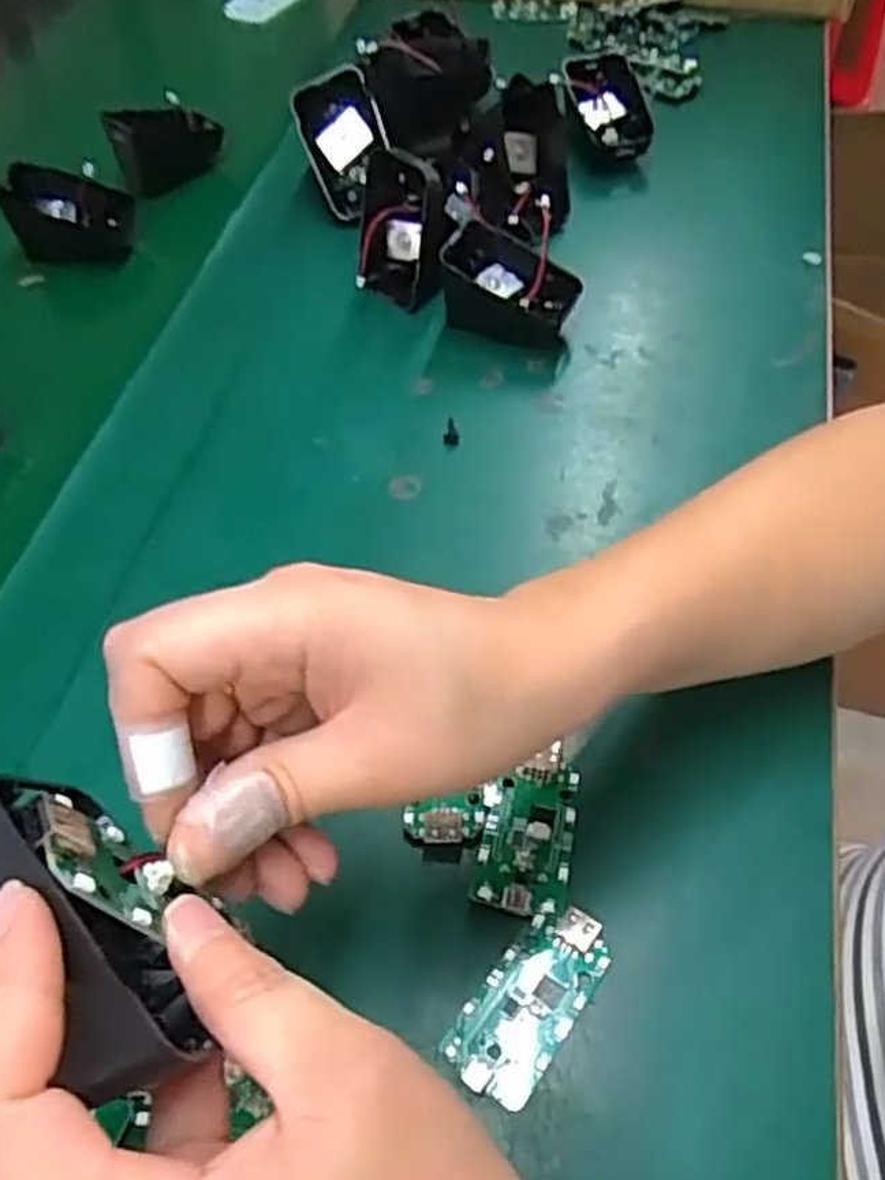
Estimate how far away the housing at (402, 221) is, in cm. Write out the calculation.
Opposite edges: (411, 154), (397, 306)
Physical size: about 8.0 cm
Size in the image = sqrt((411 - 397)^2 + (306 - 154)^2) = 153 px
Focal length: about 890 px
Distance = focal length * physical size / size in the image = 890 * 8.0 / 153 = 46.5 cm
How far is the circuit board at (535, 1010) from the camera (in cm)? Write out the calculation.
Opposite edges: (582, 910), (471, 1093)
Physical size: about 6.9 cm
Size in the image = sqrt((582 - 471)^2 + (1093 - 910)^2) = 214 px
Distance = focal length * physical size / size in the image = 890 * 6.9 / 214 = 28.7 cm
